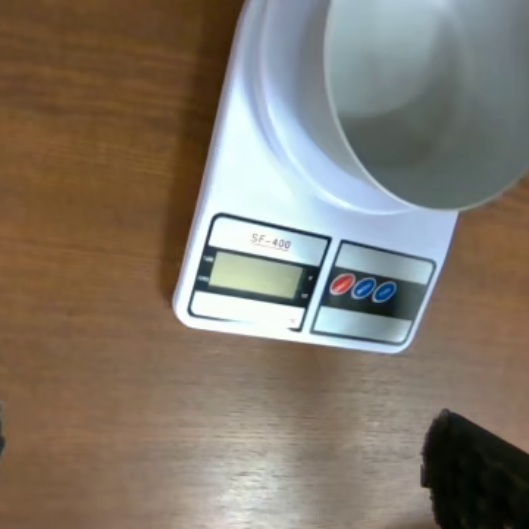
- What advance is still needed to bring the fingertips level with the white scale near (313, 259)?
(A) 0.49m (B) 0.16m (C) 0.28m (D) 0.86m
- (B)
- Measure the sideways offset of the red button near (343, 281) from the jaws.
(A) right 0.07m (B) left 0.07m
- (A)
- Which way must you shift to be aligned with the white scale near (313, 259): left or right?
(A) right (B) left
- (A)
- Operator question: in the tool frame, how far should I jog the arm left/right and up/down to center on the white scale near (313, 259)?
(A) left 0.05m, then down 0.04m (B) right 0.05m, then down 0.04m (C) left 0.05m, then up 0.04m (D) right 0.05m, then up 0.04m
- (B)
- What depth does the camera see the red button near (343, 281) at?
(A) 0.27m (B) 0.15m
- (A)
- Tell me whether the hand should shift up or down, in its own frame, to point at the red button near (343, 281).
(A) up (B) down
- (B)
